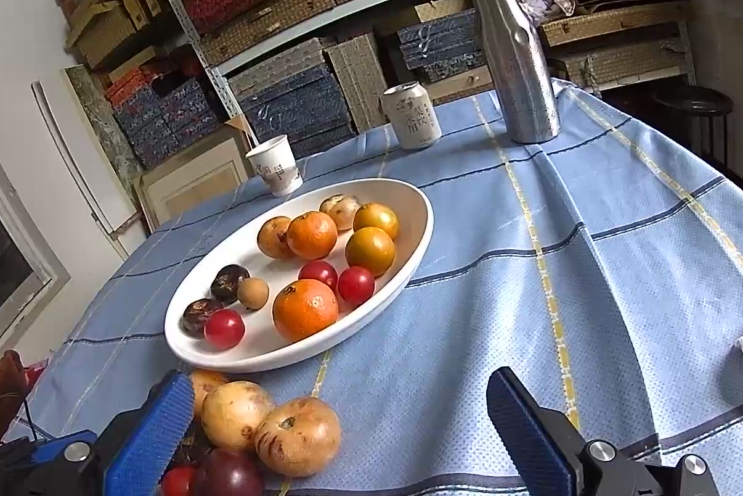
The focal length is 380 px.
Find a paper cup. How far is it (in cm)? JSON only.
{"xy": [272, 159], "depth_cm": 55.8}
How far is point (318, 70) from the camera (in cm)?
127.4
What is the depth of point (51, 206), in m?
1.192
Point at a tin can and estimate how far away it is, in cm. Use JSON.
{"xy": [406, 103], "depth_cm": 47.4}
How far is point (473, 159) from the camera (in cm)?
41.4
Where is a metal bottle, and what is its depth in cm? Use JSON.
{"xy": [512, 48], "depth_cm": 33.5}
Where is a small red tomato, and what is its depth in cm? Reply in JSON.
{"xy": [224, 326], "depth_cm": 28.0}
